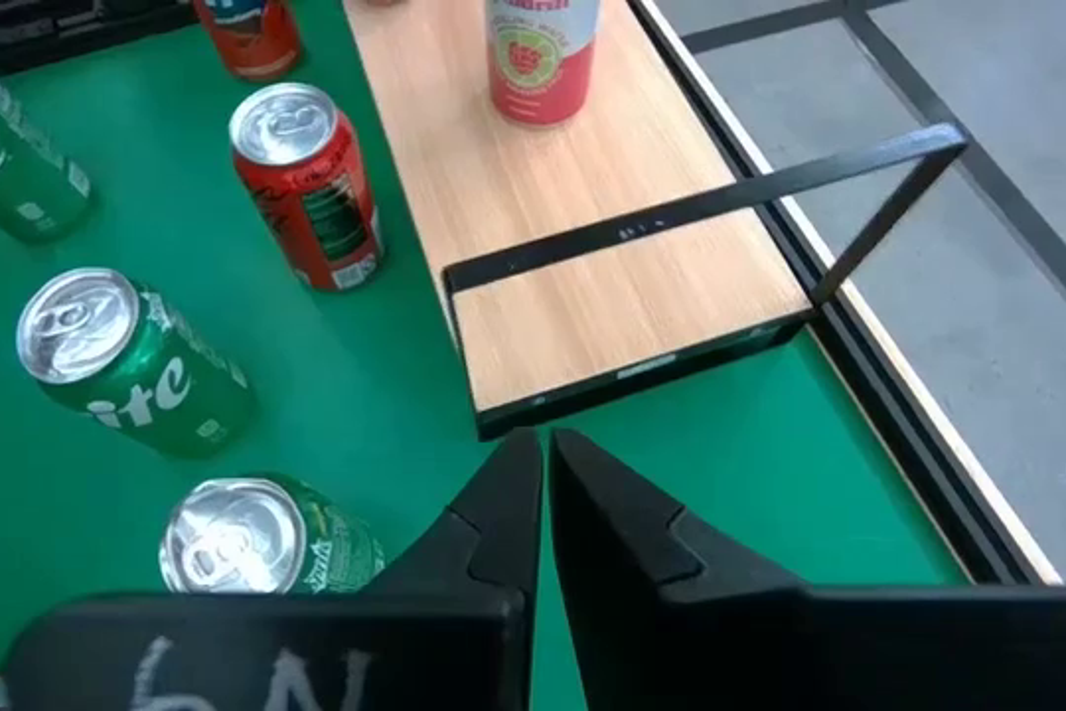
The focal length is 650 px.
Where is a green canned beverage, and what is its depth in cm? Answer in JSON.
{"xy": [117, 358], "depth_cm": 27.3}
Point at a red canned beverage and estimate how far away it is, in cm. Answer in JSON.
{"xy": [297, 155], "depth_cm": 31.6}
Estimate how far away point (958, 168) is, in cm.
144.3
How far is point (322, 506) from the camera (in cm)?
26.4
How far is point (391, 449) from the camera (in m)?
0.375
